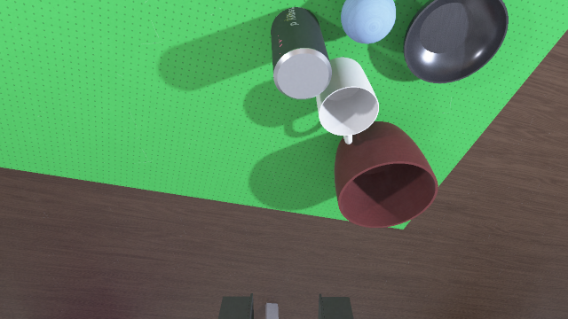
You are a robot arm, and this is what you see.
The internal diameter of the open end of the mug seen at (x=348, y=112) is 0.078 m.
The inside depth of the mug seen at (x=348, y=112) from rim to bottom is 0.081 m.
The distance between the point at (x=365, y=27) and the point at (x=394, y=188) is 0.323 m.
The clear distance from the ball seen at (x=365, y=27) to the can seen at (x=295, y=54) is 0.027 m.
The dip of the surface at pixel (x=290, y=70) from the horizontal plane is 0 degrees.
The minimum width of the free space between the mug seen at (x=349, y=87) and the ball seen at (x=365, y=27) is 0.040 m.
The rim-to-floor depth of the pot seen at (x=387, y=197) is 0.109 m.
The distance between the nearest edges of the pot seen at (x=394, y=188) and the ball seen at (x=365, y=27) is 0.151 m.
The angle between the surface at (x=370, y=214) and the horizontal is 88 degrees.
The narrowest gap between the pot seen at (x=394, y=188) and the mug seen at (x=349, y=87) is 0.012 m.
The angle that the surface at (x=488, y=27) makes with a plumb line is 51 degrees.
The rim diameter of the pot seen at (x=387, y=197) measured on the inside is 0.145 m.
